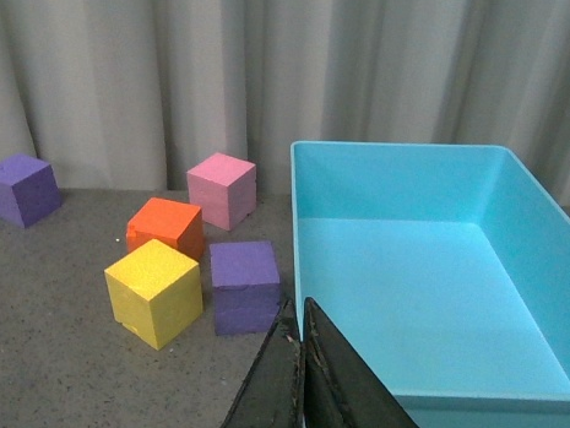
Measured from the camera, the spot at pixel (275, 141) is 26 inches away.
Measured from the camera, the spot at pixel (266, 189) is 27 inches away.
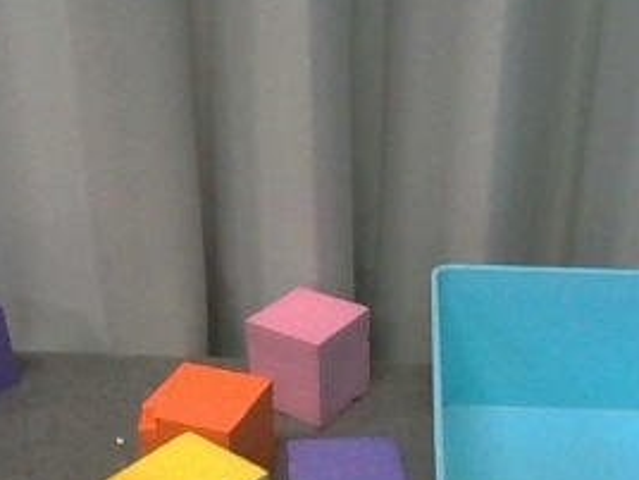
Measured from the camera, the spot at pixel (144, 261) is 27 inches away.
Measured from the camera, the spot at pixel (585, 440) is 23 inches away.
